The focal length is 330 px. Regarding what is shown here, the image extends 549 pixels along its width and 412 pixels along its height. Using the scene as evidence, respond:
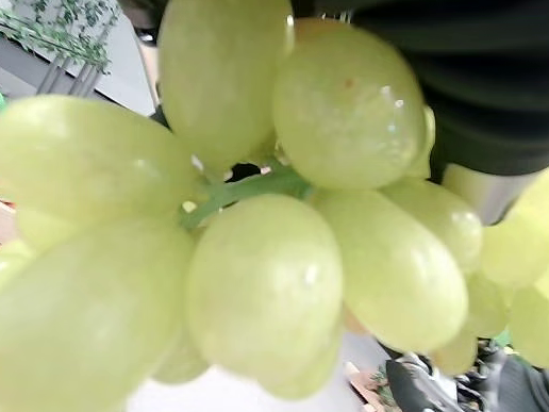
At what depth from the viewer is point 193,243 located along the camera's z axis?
0.07m

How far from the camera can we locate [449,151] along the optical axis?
66 mm

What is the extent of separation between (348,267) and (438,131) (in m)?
0.03

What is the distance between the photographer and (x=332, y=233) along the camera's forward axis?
2.51 inches

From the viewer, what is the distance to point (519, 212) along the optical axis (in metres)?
0.09

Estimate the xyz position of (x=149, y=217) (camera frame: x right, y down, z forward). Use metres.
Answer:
(-0.024, 0.002, 0.065)

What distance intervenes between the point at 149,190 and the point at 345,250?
0.04 meters

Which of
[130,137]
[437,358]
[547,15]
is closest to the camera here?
[547,15]

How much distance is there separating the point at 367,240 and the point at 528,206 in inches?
2.35

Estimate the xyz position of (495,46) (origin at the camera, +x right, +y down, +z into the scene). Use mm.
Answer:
(31, -23, 47)

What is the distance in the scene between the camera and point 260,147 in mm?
68

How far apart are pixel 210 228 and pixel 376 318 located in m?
0.04

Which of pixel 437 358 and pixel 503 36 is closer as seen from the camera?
pixel 503 36

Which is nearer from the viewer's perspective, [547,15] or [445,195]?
[547,15]

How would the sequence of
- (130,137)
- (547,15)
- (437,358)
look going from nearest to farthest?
(547,15) < (130,137) < (437,358)

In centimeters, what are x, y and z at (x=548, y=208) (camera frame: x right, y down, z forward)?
(7.5, 0.1, 9.0)

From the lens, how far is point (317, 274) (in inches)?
2.19

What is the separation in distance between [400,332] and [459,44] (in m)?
0.05

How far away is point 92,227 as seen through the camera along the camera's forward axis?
0.206 ft

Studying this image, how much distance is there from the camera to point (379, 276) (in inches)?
2.42

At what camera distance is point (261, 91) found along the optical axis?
0.06 m

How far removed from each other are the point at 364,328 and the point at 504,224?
5.4 cm
